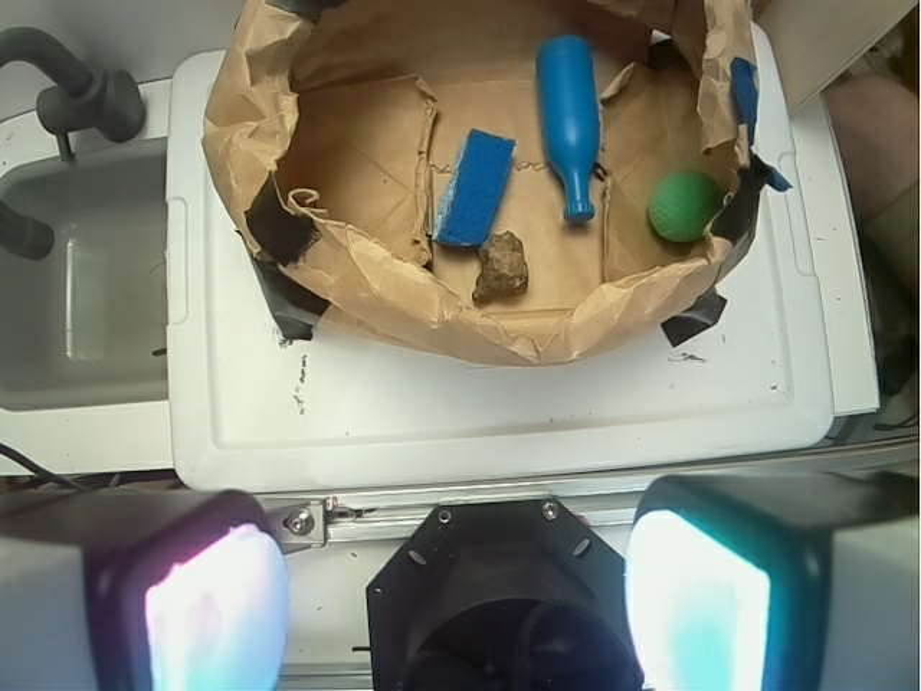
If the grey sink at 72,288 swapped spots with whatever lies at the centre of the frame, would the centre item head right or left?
left
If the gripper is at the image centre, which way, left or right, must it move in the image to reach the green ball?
right
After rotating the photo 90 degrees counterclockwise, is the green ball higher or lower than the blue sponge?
higher
